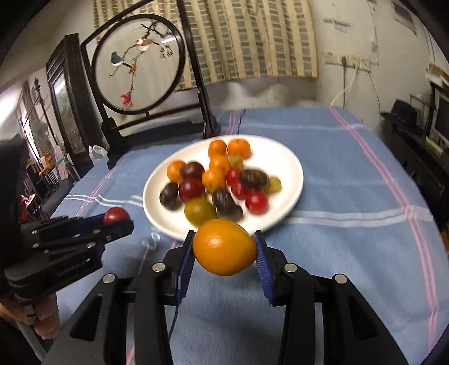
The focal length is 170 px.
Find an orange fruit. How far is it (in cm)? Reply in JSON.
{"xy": [224, 247], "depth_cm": 9.4}
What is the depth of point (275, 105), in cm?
96.7
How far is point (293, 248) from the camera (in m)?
0.185
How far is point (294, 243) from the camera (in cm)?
18.9
